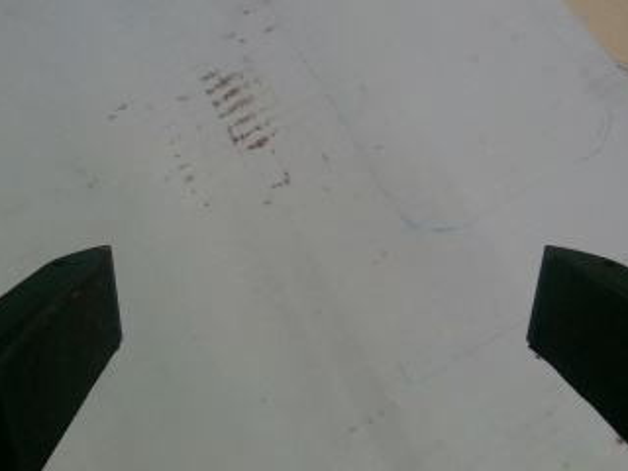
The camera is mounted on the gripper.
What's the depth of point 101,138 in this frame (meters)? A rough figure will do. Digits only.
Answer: 0.30
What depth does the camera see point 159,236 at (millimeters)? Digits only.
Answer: 282
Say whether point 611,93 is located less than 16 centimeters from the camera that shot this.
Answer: Nope
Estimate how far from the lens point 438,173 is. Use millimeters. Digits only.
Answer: 306
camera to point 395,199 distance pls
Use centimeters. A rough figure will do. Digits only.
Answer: 30
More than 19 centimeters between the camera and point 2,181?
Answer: Yep
